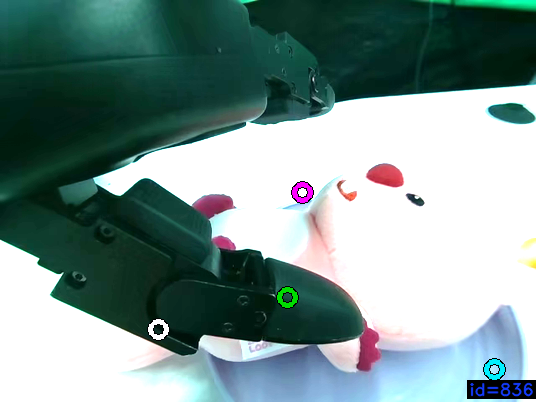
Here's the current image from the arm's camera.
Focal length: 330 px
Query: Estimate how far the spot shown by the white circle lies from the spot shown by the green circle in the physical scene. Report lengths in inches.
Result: 1.5 inches
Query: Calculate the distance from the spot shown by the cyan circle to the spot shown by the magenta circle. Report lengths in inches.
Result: 8.3 inches
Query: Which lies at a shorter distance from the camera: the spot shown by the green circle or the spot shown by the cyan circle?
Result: the spot shown by the green circle
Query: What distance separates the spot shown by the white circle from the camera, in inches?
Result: 3.7 inches
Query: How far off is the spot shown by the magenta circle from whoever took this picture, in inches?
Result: 13.6 inches
